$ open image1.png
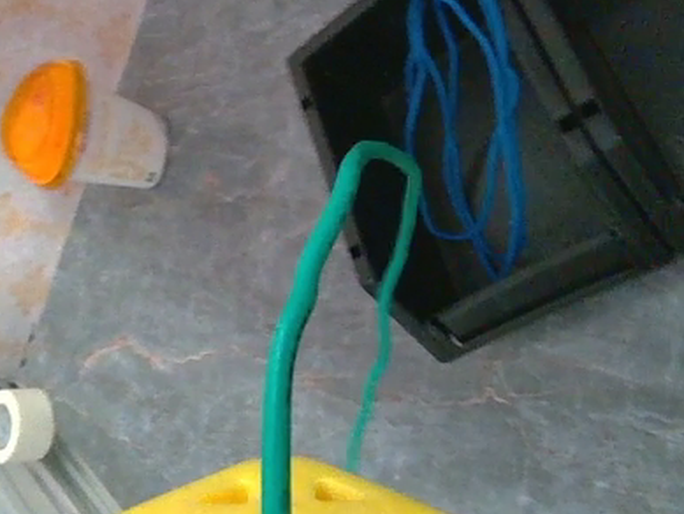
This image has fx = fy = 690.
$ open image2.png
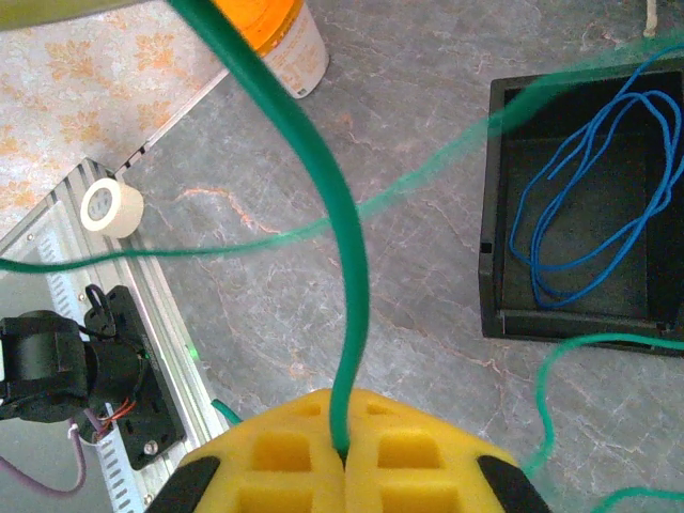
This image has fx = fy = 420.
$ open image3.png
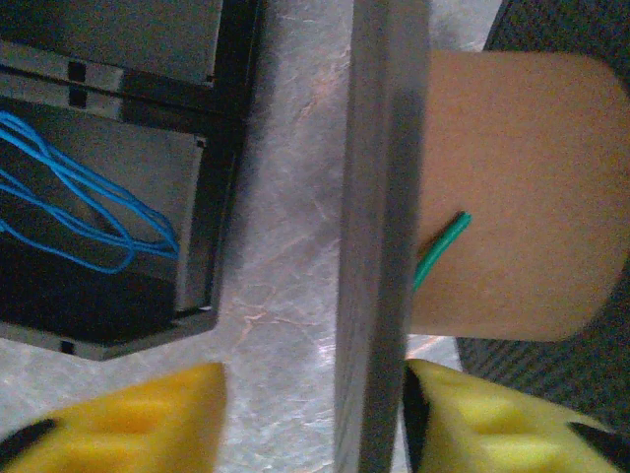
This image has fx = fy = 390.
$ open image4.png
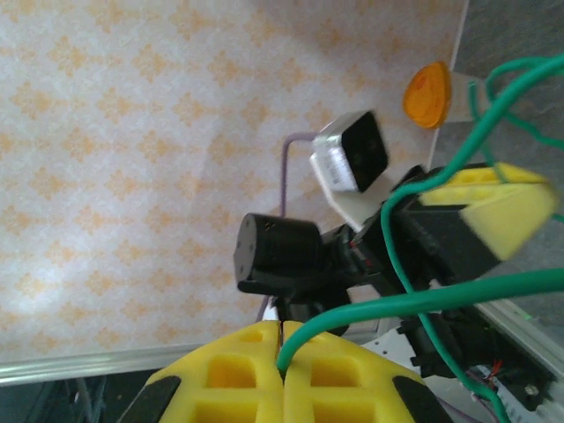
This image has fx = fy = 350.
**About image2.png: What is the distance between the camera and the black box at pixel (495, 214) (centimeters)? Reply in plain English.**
I'd say 27.5 centimeters.

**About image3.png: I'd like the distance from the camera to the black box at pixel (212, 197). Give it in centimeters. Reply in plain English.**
Roughly 19.6 centimeters.

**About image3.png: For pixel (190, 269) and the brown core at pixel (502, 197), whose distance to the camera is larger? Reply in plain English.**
It would be pixel (190, 269).

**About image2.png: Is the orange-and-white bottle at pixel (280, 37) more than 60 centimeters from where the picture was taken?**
No.

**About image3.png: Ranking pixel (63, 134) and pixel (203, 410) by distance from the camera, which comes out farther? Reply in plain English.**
Probably pixel (63, 134).

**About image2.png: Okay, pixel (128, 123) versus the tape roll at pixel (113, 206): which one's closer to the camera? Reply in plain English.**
The tape roll at pixel (113, 206).

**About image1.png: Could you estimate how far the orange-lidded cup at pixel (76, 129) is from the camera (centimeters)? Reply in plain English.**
Roughly 48.1 centimeters from the viewpoint.

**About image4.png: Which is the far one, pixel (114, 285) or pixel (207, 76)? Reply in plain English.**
Pixel (114, 285) sits farther back.

